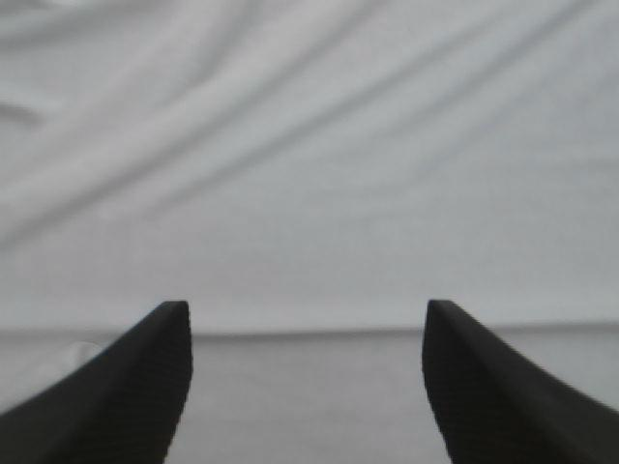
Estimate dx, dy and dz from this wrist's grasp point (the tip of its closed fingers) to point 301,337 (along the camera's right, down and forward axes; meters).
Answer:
(-0.004, 0.051, 0.184)

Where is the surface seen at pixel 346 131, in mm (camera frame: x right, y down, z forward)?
(27, -49, 309)

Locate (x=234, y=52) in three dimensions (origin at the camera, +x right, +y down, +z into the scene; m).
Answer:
(-0.048, -0.105, 0.323)

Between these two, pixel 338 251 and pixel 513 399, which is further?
pixel 338 251

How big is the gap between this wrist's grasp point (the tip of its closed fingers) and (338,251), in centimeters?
18.6

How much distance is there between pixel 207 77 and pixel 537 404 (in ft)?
0.97

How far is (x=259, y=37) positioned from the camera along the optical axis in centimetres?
32.1

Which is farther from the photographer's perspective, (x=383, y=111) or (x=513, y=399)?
(x=383, y=111)

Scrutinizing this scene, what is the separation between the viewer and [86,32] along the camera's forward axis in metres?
0.33

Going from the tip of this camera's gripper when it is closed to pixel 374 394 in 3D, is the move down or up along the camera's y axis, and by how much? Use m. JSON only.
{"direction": "down", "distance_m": 0.086}

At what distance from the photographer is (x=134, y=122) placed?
0.33 metres

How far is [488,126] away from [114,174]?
24.8cm

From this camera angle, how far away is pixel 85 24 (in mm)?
334

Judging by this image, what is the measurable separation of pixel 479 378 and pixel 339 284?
218 mm

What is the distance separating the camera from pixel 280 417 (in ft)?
1.01

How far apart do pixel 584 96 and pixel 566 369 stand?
0.544 feet

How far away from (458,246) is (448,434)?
0.21 metres

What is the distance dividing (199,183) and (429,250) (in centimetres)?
15.7

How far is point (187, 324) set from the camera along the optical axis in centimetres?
11.6

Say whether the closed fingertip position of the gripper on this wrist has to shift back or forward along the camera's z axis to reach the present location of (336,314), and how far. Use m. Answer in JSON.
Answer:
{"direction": "forward", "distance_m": 0.185}

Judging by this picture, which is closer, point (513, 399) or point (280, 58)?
point (513, 399)

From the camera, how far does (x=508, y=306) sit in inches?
11.59

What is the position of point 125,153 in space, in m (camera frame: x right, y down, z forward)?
(-0.124, -0.038, 0.331)

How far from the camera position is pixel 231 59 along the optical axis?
1.061 ft

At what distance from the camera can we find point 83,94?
1.102 feet
